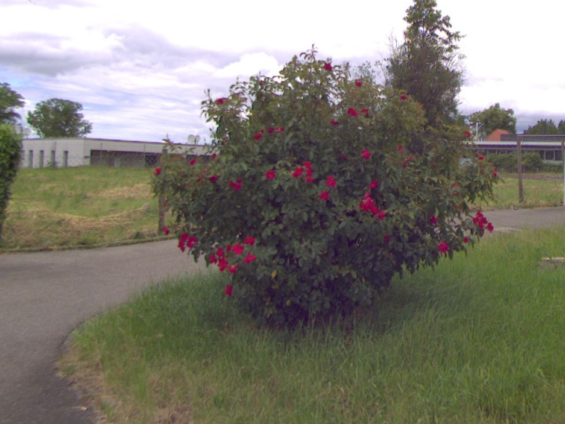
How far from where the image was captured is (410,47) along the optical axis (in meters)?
44.3

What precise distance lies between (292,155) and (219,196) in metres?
0.60

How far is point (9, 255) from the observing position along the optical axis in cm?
808

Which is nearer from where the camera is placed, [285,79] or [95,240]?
[285,79]

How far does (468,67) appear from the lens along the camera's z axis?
4478 cm

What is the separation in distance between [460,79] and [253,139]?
41.7 meters

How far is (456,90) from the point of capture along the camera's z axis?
49.1 m

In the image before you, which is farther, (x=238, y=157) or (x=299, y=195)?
(x=238, y=157)

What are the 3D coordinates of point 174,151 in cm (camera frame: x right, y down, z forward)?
(-79, -44, 454)

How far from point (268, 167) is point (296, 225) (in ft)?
1.45

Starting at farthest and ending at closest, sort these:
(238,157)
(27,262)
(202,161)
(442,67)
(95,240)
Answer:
(442,67), (95,240), (27,262), (238,157), (202,161)

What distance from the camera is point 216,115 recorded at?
13.8ft

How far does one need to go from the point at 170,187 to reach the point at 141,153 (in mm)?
49282

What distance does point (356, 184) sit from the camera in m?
4.28

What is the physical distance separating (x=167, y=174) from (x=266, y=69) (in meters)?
1.06

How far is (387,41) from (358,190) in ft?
146

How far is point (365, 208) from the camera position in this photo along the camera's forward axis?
14.8 feet

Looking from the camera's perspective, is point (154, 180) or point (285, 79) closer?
point (285, 79)

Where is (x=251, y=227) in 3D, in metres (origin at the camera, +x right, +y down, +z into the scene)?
(-0.22, 0.11, 4.52)

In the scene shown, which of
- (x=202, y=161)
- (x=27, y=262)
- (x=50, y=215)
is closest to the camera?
(x=202, y=161)

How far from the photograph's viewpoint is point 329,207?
4199 mm

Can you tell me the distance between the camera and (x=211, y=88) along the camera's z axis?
14.2ft

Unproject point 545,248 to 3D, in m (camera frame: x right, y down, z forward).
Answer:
(3.07, 0.42, 6.78)
